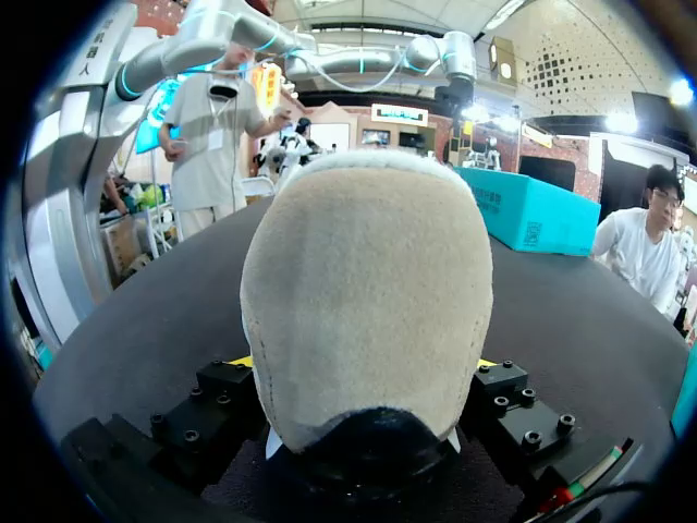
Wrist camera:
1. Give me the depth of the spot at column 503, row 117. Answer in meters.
I'd estimate 4.428 meters.
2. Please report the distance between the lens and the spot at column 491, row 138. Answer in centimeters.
Estimated at 346.3 centimeters.
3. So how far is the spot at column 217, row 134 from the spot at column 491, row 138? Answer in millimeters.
roughly 4599 millimeters
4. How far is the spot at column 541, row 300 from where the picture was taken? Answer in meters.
Its depth is about 0.212 meters.
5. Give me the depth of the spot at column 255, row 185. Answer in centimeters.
171.8 centimeters.
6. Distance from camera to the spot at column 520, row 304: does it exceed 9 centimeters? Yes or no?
Yes.
